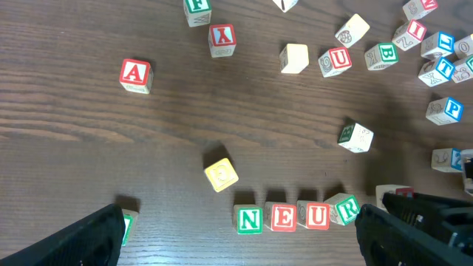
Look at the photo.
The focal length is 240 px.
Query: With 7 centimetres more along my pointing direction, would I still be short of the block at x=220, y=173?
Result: yes
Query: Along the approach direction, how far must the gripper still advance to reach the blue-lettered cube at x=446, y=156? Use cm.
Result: 23.1 centimetres
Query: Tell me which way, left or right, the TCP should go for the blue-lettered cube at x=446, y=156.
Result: right
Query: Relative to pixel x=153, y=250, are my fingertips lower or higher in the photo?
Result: higher
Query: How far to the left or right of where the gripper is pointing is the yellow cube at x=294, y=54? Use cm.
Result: 7.5 centimetres right
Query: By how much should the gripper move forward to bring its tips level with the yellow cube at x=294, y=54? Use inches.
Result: 10.4 inches
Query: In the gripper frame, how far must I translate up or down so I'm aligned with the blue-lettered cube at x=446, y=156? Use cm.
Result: 11.3 centimetres down
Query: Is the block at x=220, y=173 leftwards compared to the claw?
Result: yes
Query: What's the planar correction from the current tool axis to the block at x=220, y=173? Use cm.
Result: 2.0 centimetres left, 9.2 centimetres down
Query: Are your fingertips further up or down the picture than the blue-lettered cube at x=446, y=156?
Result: down
